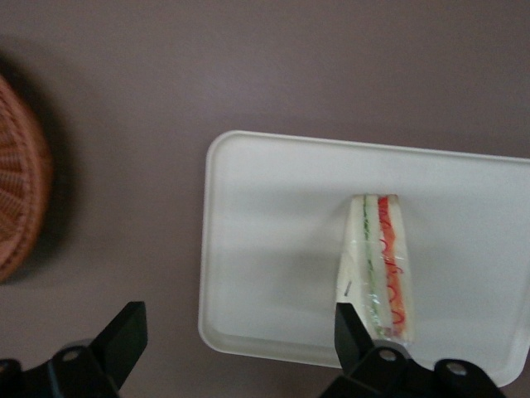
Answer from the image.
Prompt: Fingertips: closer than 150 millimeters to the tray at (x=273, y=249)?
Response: No.

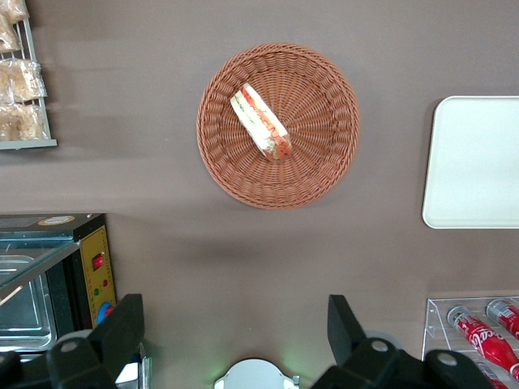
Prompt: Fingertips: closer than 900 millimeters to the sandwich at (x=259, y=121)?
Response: Yes.

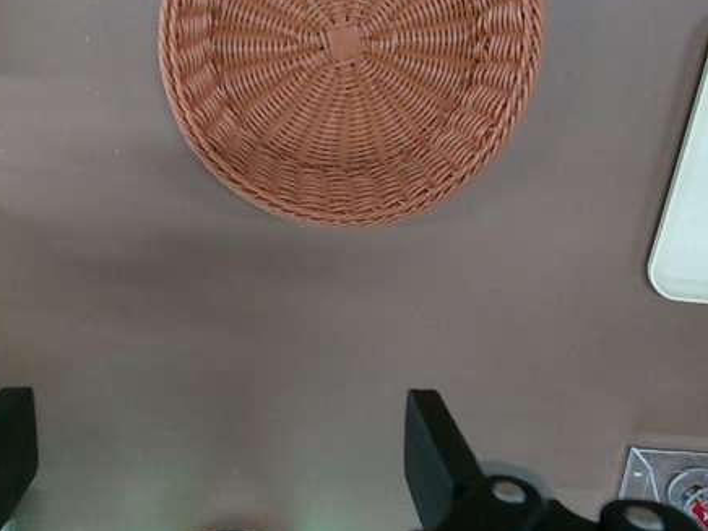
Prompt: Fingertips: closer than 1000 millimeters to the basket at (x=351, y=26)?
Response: Yes.

